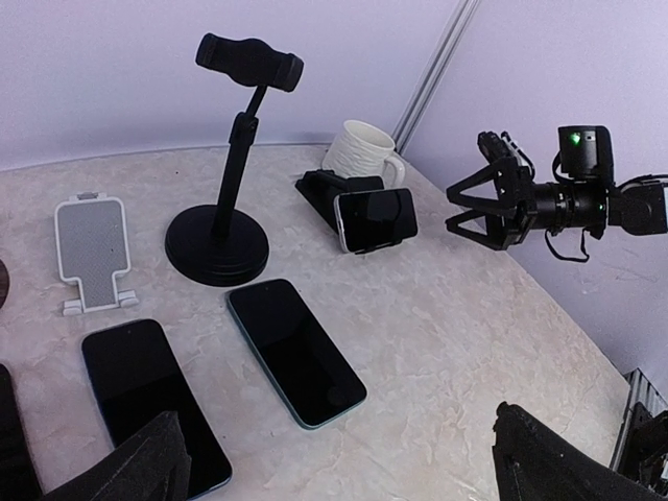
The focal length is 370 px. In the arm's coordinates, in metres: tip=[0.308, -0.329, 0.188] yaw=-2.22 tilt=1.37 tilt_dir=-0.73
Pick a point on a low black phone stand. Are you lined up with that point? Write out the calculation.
Low black phone stand: pixel (318, 188)
Spot straight below the gripper: below the picture
Gap right in the picture ~ 0.036 m
Gap up in the picture ~ 0.416 m
Picture right, in the arm's axes = (cos(yaw), sin(yaw)) = (cos(-2.22), sin(-2.22)) = (-0.605, -0.797)
Picture up, in the arm's axes = (-sin(yaw), cos(yaw)) = (0.797, -0.605)
Move = gap right * picture right + gap up * picture up = 0.036 * (-0.605, -0.797) + 0.416 * (0.797, -0.605) = (0.310, -0.280) m
Target = tip + move = (0.308, -0.329) + (0.310, -0.280) = (0.618, -0.609) m
Length of the move = sqrt(0.310**2 + (-0.280)**2) = 0.418 m
Lined up (within 0.02 m)? 0.418 >= 0.02, so no
